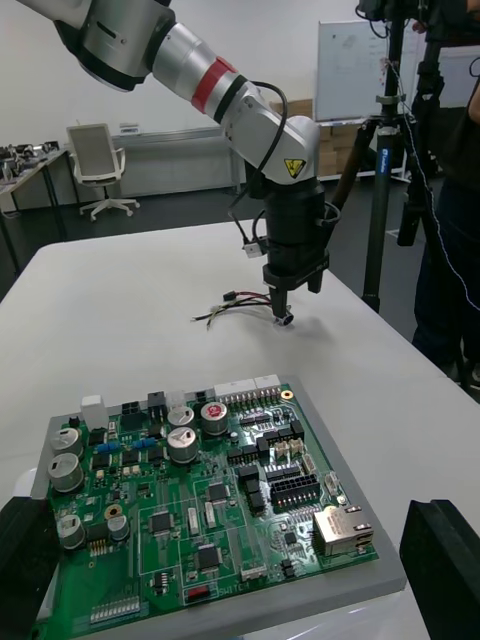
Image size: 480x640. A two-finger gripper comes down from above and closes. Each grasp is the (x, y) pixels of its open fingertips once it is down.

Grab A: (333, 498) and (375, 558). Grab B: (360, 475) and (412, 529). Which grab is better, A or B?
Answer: A

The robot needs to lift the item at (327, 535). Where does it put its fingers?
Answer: [[294, 536], [386, 532]]

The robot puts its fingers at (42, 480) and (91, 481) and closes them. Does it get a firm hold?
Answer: Yes

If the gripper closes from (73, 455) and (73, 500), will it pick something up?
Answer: No

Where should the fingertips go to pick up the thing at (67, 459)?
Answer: [[13, 486], [122, 470]]

